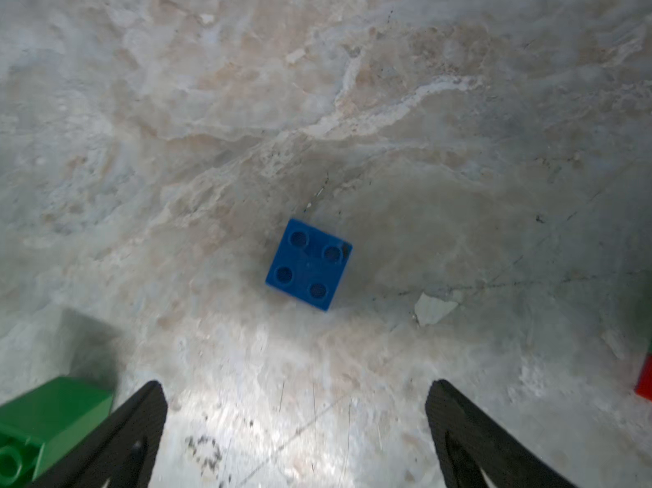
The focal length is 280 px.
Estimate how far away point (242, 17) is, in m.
0.16
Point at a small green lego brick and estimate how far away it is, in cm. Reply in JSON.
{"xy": [26, 433], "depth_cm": 11.7}
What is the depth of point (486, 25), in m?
0.15
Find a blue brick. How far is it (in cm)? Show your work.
Pixel: (311, 257)
Opposite edges: (294, 296), (322, 232)
Apparent span = √((322 - 294)² + (296 - 232)²) = 70 px
Physical span ≈ 3.1 cm
Distance = focal length × physical span / apparent span = 280 × 3.1 / 70 = 12.4 cm
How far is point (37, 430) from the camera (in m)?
0.12
